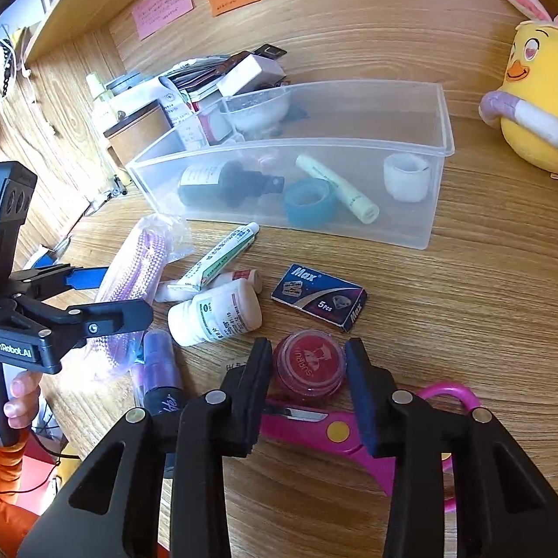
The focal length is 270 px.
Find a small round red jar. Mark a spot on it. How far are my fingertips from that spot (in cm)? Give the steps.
Where the fingertips would meet: at (307, 354), depth ~ 12.9 cm
Small round red jar: at (308, 366), depth ~ 11.1 cm
Ahead = object depth - fingertip depth = 11.1 - 12.9 = -1.8 cm
Right of the fingertips ~ 0.0 cm
Down from the fingertips ~ 0.1 cm
Total distance = sqrt(ahead**2 + right**2 + down**2) = sqrt((-1.8)**2 + 0.0**2 + 0.1**2) = 1.8 cm
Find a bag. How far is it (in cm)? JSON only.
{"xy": [136, 270], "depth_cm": 14.6}
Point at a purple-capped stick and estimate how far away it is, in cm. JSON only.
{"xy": [162, 370], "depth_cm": 12.7}
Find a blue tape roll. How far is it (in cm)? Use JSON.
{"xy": [311, 204], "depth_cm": 16.9}
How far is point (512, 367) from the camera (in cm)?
10.4
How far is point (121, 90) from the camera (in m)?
0.31
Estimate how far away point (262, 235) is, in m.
0.20
